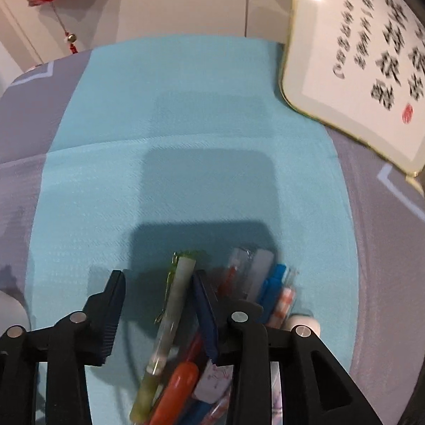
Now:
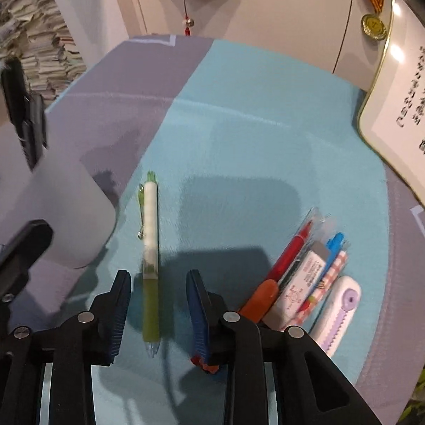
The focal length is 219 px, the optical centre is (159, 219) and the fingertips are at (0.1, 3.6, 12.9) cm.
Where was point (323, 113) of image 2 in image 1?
[238, 92]
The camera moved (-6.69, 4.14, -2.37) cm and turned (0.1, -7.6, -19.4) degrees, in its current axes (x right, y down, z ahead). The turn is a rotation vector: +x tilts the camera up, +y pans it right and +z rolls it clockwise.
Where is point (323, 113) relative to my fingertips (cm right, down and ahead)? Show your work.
In image 1: (238, 92)
Lens distortion: too large to triangulate
Depth ≈ 17.4 cm
Right of the camera ≈ 18.7 cm
Down from the camera ≈ -12.1 cm
From the fingertips = (right, down, depth) − fingertips = (18.7, -12.1, 17.4) − (0.1, 3.6, 12.9) = (18.6, -15.7, 4.5) cm
Between the fingers? no
